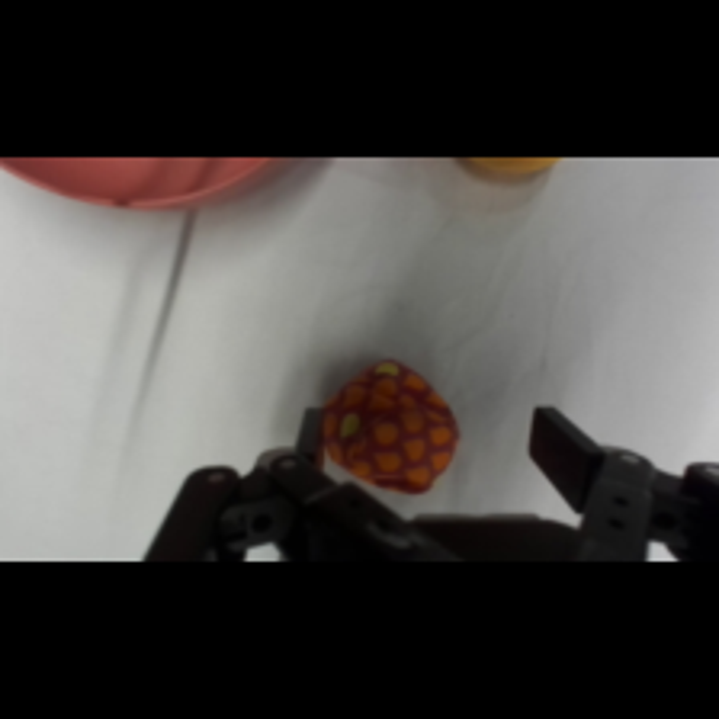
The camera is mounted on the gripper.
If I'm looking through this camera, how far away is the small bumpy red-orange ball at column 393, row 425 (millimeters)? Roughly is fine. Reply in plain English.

The small bumpy red-orange ball at column 393, row 425 appears at a camera distance of 171 millimetres.

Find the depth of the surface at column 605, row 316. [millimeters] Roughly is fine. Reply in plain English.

The surface at column 605, row 316 sits 227 millimetres from the camera.

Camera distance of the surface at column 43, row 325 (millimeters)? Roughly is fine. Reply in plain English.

The distance from the camera to the surface at column 43, row 325 comes out to 209 millimetres.

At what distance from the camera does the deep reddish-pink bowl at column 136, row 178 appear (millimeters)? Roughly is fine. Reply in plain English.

Seen from the camera, the deep reddish-pink bowl at column 136, row 178 lies at a depth of 192 millimetres.

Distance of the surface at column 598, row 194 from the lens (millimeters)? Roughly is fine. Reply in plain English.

In this image, the depth of the surface at column 598, row 194 is roughly 218 millimetres.

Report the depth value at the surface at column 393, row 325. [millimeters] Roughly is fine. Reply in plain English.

The distance from the camera to the surface at column 393, row 325 comes out to 220 millimetres.

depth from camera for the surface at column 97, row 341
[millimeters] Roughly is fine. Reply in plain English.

From where the picture was taken, the surface at column 97, row 341 is about 211 millimetres away.

